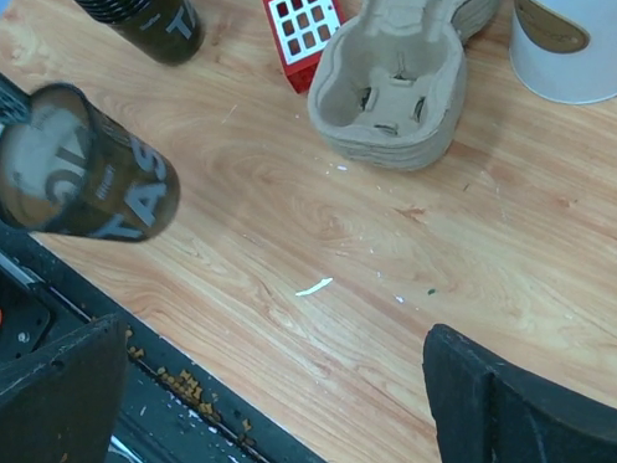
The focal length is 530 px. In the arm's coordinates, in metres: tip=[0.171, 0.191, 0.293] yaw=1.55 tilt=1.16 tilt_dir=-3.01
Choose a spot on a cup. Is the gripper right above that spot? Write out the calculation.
Cup: at (82, 183)
Going straight down, the gripper lands at: (409, 377)
Error right in the image ≈ -0.136 m
Error up in the image ≈ 0.091 m
Image right, in the arm's axes = (cos(yaw), sin(yaw)) = (cos(1.55), sin(1.55)) = (0.021, 1.000)
Image up, in the arm's axes = (-sin(yaw), cos(yaw)) = (-1.000, 0.021)
Move = error right * image right + error up * image up = -0.136 * (0.021, 1.000) + 0.091 * (-1.000, 0.021) = (-0.094, -0.134) m
Goal = tip + move = (0.171, 0.191) + (-0.094, -0.134) = (0.077, 0.057) m
Distance to move = sqrt((-0.094)^2 + (-0.134)^2) = 0.164 m
Lined up (within 0.02 m)? 0.164 >= 0.02, so no
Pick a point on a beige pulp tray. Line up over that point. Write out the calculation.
Beige pulp tray: at (386, 98)
Going straight down, the gripper lands at: (409, 377)
Error right in the image ≈ 0.000 m
Error up in the image ≈ 0.213 m
Image right, in the arm's axes = (cos(yaw), sin(yaw)) = (cos(1.55), sin(1.55)) = (0.021, 1.000)
Image up, in the arm's axes = (-sin(yaw), cos(yaw)) = (-1.000, 0.021)
Move = error right * image right + error up * image up = 0.000 * (0.021, 1.000) + 0.213 * (-1.000, 0.021) = (-0.213, 0.004) m
Goal = tip + move = (0.171, 0.191) + (-0.213, 0.004) = (-0.042, 0.195) m
Distance to move = sqrt((-0.213)^2 + 0.004^2) = 0.213 m
Lined up before moving (within 0.02 m)? 0.213 >= 0.02, so no
